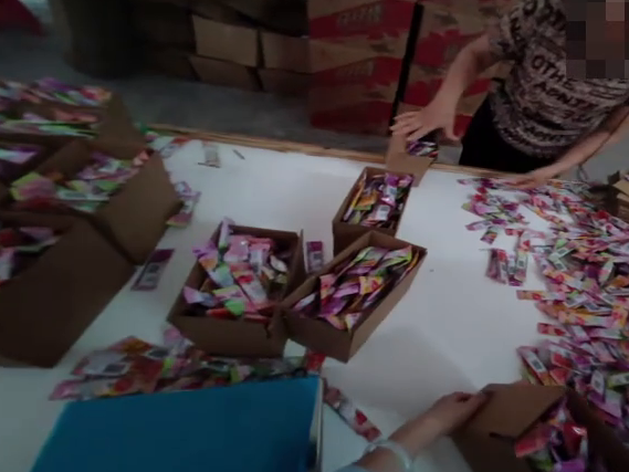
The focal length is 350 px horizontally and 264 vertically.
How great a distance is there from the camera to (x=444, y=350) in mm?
662

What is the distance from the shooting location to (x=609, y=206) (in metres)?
0.904

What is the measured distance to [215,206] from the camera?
97.1 cm

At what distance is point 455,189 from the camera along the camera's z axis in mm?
990

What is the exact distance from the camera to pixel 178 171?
3.484 feet

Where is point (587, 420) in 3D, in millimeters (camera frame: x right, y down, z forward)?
(315, 300, 346)

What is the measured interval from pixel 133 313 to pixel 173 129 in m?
0.683

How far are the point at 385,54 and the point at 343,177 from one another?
4.063 ft

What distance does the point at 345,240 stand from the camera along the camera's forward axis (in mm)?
649

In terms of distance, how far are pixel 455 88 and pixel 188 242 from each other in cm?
77.2

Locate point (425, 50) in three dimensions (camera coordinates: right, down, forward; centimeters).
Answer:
(54.2, -129.3, 167.9)

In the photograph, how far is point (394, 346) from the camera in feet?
2.277

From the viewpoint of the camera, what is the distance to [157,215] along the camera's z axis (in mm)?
855

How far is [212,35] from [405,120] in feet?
6.552

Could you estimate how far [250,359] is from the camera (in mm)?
678

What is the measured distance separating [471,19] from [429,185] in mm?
1374

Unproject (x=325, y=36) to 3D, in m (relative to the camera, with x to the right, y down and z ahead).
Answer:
(0.049, -1.299, 1.736)
